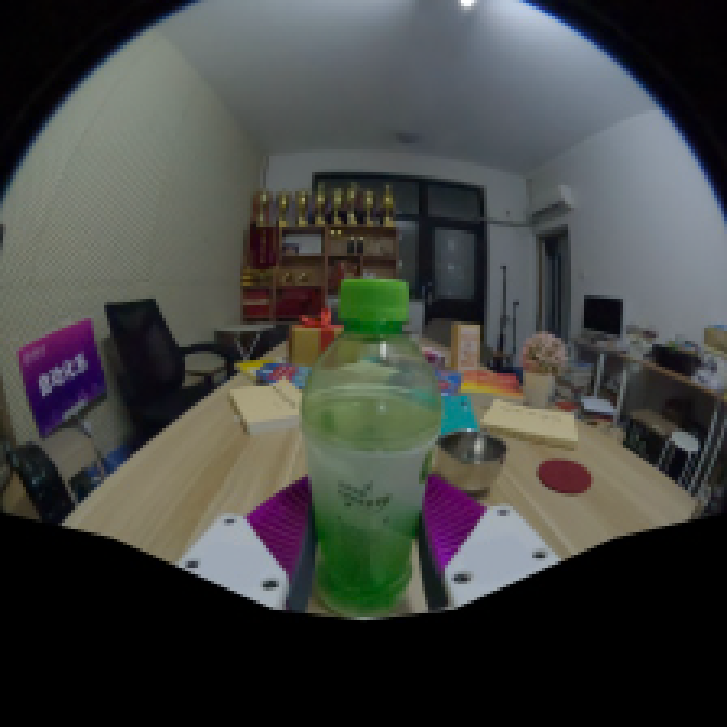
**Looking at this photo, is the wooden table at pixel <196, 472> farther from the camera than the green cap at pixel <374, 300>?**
yes

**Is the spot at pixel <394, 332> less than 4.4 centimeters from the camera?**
no

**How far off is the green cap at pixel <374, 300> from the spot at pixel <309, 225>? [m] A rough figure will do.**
3.32

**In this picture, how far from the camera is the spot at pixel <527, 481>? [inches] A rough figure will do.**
11

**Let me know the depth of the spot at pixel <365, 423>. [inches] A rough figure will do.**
3

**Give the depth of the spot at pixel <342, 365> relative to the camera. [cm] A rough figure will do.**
9

